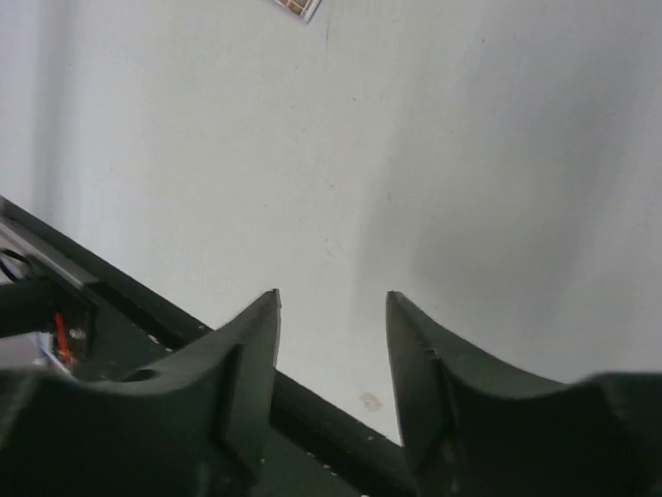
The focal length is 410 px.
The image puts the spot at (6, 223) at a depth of 0.598 meters.
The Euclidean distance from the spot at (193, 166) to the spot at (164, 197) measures 0.049 meters.
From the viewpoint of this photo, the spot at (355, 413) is 0.246 meters away.
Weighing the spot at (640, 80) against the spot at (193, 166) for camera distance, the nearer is the spot at (640, 80).
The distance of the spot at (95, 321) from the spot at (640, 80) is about 0.491 meters.
